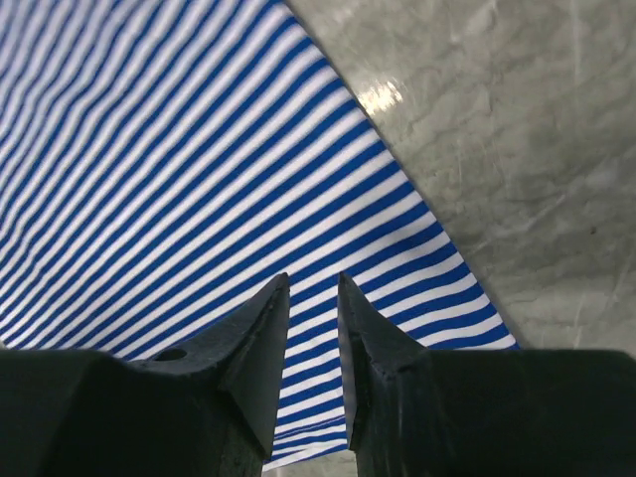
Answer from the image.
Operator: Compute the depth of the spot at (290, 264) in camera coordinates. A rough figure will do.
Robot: Roughly 19cm from the viewpoint.
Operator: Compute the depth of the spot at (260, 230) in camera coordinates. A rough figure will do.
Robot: Roughly 19cm from the viewpoint.
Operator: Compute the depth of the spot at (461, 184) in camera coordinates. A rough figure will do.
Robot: Roughly 15cm from the viewpoint.
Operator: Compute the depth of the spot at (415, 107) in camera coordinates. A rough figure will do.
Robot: Roughly 15cm from the viewpoint.
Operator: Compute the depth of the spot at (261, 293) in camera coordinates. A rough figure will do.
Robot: Roughly 12cm from the viewpoint.
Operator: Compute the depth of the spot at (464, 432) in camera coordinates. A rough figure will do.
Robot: Roughly 3cm from the viewpoint.
